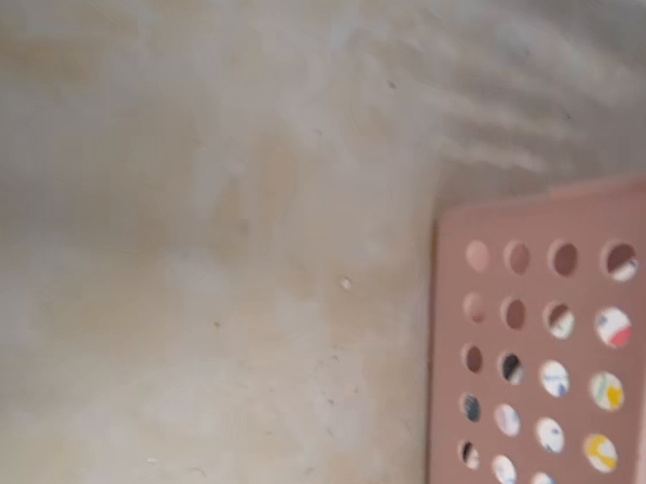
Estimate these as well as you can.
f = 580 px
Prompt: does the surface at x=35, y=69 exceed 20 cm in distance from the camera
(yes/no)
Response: No

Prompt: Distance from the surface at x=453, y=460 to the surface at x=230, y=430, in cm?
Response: The distance is about 7.3 cm.

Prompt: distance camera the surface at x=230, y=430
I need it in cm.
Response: Approximately 15.7 cm.

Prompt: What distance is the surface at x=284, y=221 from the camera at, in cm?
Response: 16.5 cm or so.

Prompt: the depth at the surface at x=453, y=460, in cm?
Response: It's roughly 17.9 cm from the lens.

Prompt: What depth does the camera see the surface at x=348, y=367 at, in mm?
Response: Close to 177 mm.

